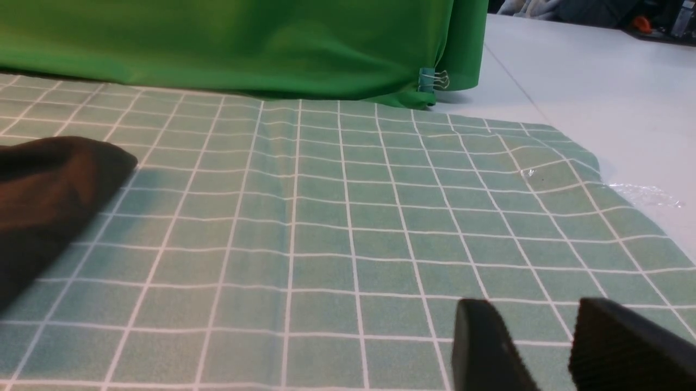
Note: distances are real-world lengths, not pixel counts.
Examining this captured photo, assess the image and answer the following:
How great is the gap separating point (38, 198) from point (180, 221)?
0.335ft

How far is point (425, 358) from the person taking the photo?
12.75 inches

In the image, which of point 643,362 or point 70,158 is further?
point 70,158

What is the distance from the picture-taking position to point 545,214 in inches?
19.43

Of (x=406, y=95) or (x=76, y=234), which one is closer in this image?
(x=76, y=234)

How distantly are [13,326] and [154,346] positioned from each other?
0.288 feet

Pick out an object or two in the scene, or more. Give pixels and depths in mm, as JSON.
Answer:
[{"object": "binder clip", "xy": [433, 80], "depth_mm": 668}]

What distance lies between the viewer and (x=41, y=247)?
13.69 inches

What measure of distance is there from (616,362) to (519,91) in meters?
0.747

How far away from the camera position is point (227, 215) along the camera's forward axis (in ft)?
1.396

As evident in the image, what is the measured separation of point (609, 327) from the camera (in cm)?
9.5

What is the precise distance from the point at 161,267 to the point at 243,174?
0.477 ft

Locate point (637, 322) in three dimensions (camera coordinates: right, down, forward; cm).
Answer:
(5.4, 2.3, 9.7)

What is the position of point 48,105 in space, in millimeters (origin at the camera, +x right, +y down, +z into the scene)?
(-342, -109, 547)

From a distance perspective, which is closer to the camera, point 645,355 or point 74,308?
point 645,355

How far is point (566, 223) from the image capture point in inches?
19.04

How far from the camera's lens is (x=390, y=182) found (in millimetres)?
509

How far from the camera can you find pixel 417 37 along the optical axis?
24.92 inches
